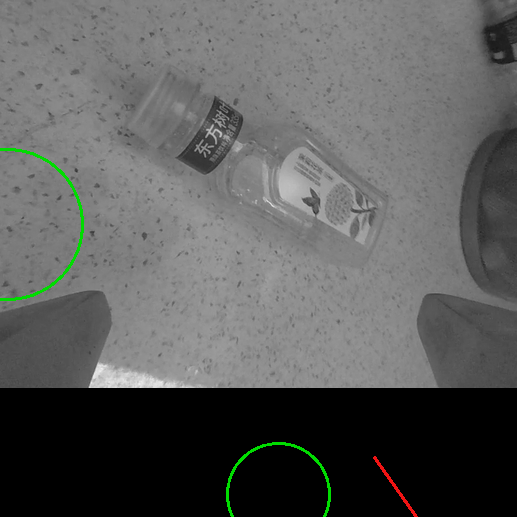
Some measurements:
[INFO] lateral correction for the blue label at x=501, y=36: Right 265mm.
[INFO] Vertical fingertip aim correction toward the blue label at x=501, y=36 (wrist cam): Up.
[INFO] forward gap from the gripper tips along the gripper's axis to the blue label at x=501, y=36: 329mm.
